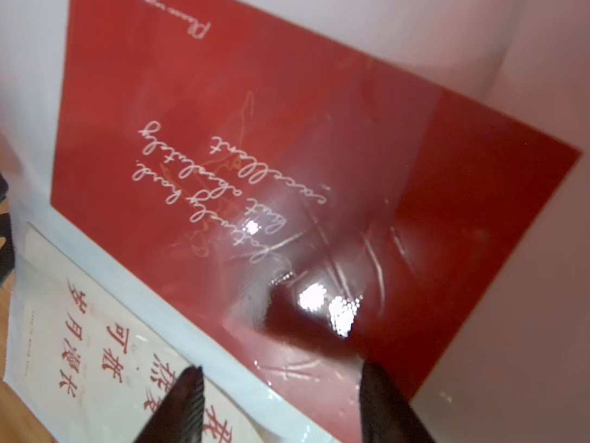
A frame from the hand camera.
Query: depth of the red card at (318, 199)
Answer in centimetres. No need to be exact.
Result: 10 cm
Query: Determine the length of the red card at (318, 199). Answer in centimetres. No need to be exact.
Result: 16 cm
